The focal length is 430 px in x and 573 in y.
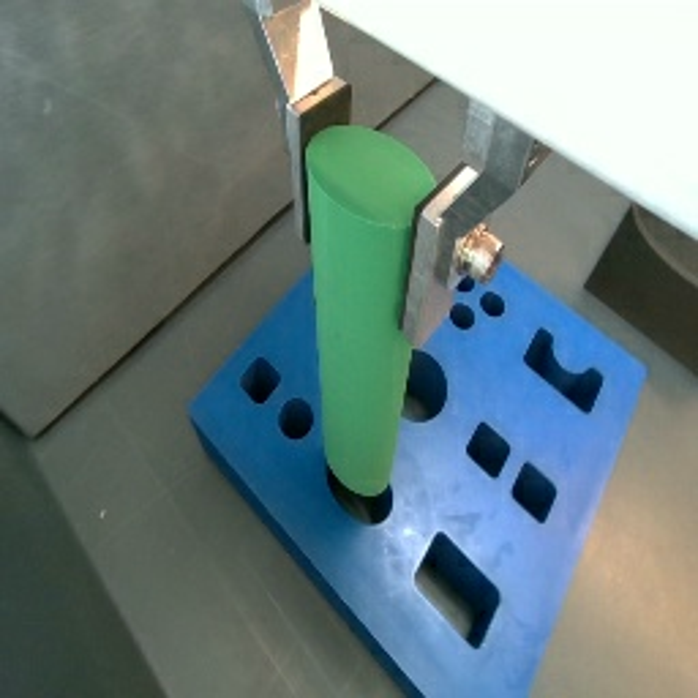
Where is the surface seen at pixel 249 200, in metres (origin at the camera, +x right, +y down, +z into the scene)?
(-0.084, -0.105, 0.394)

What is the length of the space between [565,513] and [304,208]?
213 mm

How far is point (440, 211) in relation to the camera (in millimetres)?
113

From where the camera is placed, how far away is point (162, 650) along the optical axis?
262mm

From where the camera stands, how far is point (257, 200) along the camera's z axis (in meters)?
0.399

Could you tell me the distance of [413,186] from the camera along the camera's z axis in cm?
13.0

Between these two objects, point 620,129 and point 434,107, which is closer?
point 620,129

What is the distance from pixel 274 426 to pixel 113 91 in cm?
23.1

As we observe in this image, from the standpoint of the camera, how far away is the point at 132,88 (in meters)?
0.329

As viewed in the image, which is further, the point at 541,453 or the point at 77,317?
the point at 77,317

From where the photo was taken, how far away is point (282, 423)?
0.286 m

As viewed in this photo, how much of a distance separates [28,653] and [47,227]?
0.713ft

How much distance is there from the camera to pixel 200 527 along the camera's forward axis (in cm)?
29.3

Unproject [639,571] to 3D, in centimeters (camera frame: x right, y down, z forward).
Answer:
(20.5, 11.3, 29.0)

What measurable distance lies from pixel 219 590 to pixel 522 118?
27.5cm

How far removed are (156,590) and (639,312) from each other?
1.365ft

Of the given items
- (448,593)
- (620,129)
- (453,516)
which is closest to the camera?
(620,129)

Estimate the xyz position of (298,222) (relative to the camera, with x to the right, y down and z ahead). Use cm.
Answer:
(-1.5, -3.5, 15.3)

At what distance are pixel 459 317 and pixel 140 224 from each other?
0.259 m

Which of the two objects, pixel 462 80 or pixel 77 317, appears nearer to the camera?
pixel 462 80

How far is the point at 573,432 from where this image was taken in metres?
0.277

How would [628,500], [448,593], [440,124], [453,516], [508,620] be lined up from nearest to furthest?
[508,620]
[453,516]
[448,593]
[628,500]
[440,124]

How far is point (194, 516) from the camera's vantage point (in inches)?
11.68
